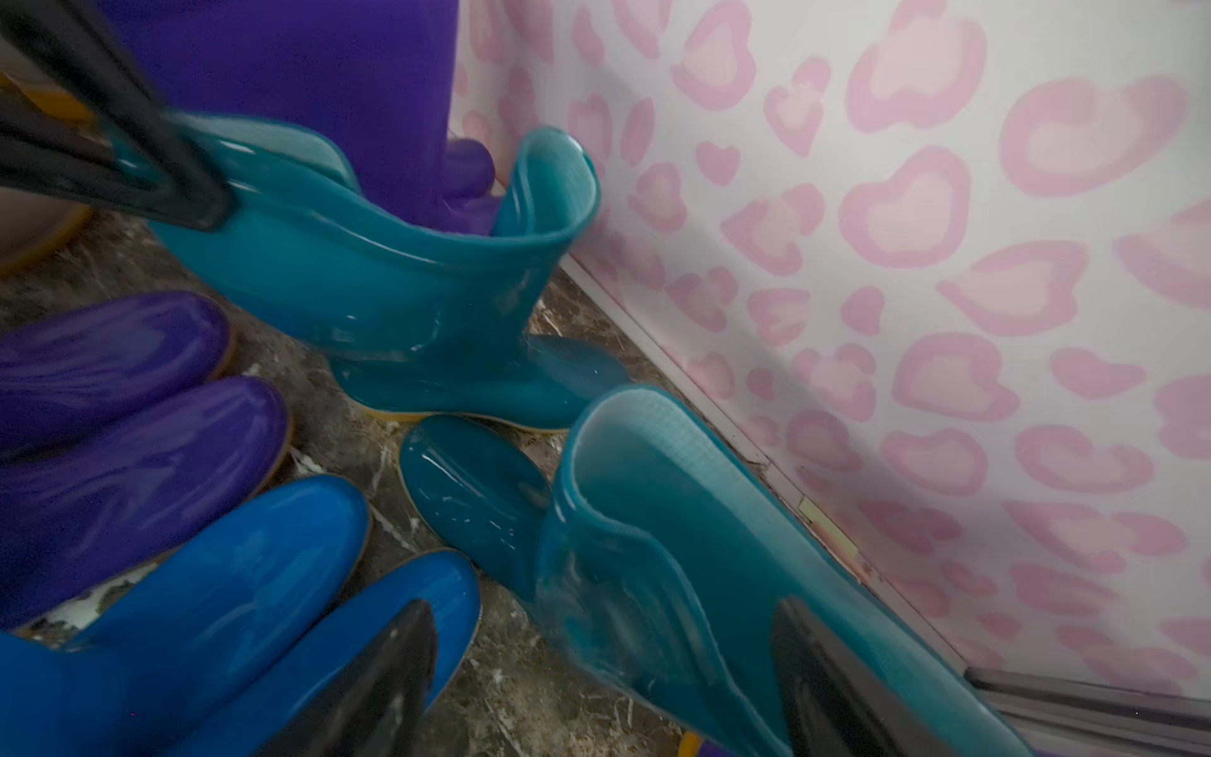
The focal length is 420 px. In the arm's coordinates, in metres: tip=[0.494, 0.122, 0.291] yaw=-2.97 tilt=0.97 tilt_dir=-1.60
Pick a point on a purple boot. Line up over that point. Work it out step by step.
Purple boot: pixel (103, 506)
Going straight down, the gripper lands at: (503, 615)
Offset right in the image ≈ -0.242 m
Offset up in the image ≈ 0.052 m
Image right, in the arm's axes = (cos(yaw), sin(yaw)) = (cos(-2.97), sin(-2.97)) = (-0.985, -0.171)
Image up, in the arm's axes = (-sin(yaw), cos(yaw)) = (0.171, -0.985)
Move = offset right * image right + offset up * image up = -0.242 * (-0.985, -0.171) + 0.052 * (0.171, -0.985) = (0.247, -0.010) m
New position = tip + move = (0.494, 0.122) + (0.247, -0.010) = (0.741, 0.112) m
Distance to move = sqrt(0.247^2 + (-0.010)^2) = 0.247 m
Lined up before moving (within 0.02 m)? 0.247 >= 0.02, so no
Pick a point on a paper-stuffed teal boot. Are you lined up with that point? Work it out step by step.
Paper-stuffed teal boot: pixel (414, 303)
Going straight down, the gripper lands at: (503, 615)
Offset right in the image ≈ -0.066 m
Offset up in the image ≈ 0.107 m
Image right, in the arm's axes = (cos(yaw), sin(yaw)) = (cos(-2.97), sin(-2.97)) = (-0.985, -0.171)
Image up, in the arm's axes = (-sin(yaw), cos(yaw)) = (0.171, -0.985)
Move = offset right * image right + offset up * image up = -0.066 * (-0.985, -0.171) + 0.107 * (0.171, -0.985) = (0.083, -0.094) m
New position = tip + move = (0.494, 0.122) + (0.083, -0.094) = (0.577, 0.028) m
Distance to move = sqrt(0.083^2 + (-0.094)^2) = 0.125 m
Lined up (within 0.02 m)? 0.125 >= 0.02, so no
